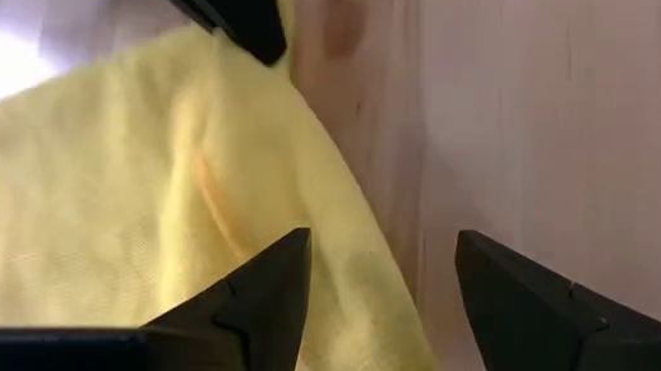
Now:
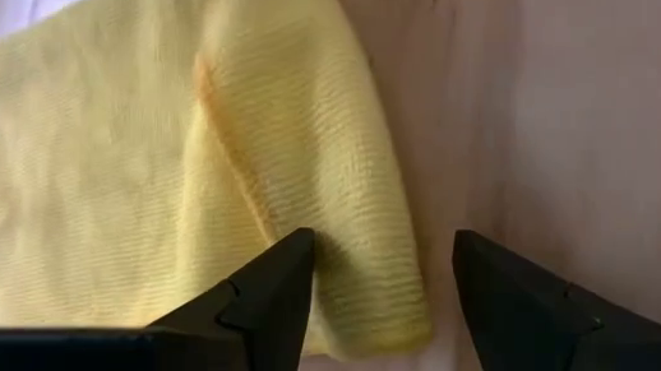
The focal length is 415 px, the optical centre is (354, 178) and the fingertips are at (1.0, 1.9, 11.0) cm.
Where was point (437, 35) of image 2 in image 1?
[364, 137]
